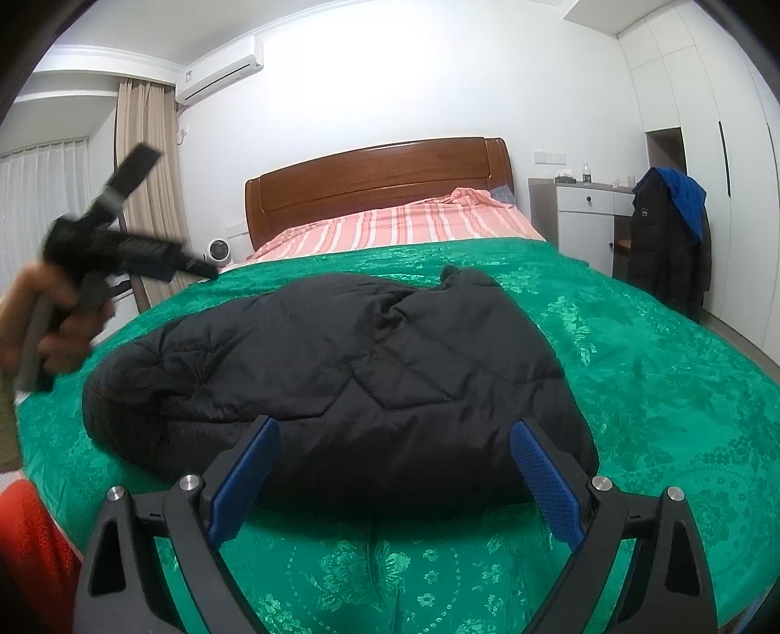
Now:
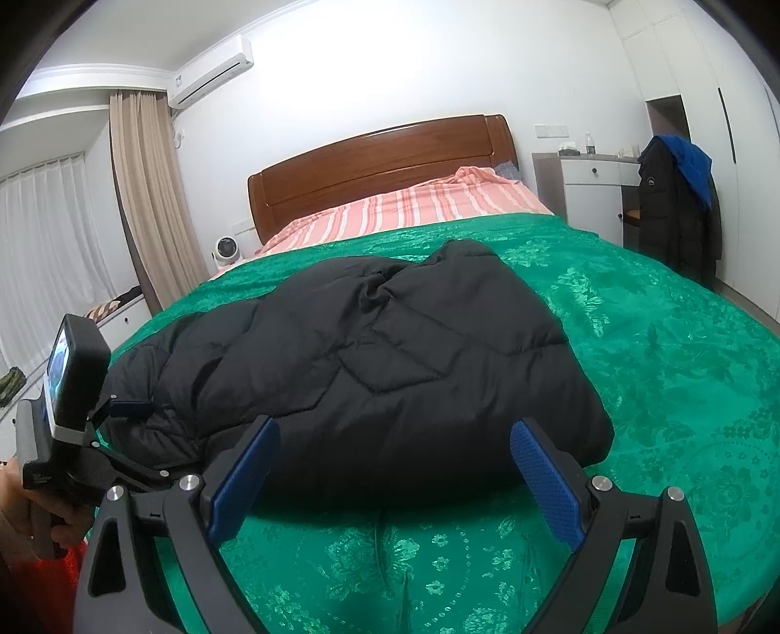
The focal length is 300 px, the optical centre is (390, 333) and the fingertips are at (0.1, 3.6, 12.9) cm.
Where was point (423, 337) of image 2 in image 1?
[433, 359]
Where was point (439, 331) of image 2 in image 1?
[449, 355]
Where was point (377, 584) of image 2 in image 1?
[370, 596]
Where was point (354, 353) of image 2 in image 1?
[365, 366]
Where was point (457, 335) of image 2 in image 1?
[466, 361]
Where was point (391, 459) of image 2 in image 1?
[396, 472]
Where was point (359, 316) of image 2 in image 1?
[371, 331]
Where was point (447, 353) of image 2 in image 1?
[457, 377]
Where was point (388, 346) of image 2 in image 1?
[400, 364]
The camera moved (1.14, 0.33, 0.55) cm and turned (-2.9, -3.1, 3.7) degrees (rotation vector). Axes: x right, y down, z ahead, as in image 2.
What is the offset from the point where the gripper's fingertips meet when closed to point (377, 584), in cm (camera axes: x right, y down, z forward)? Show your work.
In image 1: (370, 596)
Lens distortion: too large to triangulate
Estimated depth ≈ 11.8 cm
Right of the camera ≈ -0.7 cm
Down from the camera ≈ 13.5 cm
From the fingertips = (right, down, depth) - fingertips = (-0.7, 13.5, 11.8) - (0.1, 3.6, 12.9) = (-0.8, 9.9, -1.1) cm
Between the fingers? no
